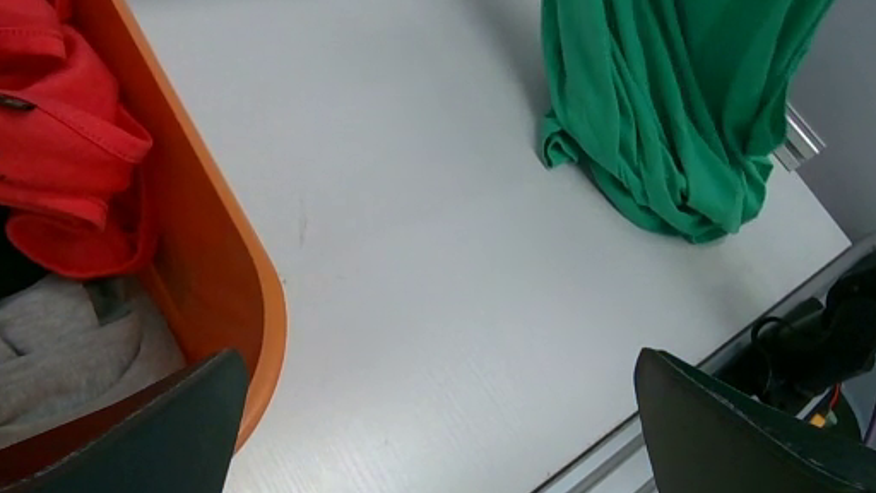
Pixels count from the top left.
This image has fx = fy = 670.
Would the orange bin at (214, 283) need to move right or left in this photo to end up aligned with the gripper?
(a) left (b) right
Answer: (b)
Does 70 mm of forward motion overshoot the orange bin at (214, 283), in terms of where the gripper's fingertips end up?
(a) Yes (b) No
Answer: (b)
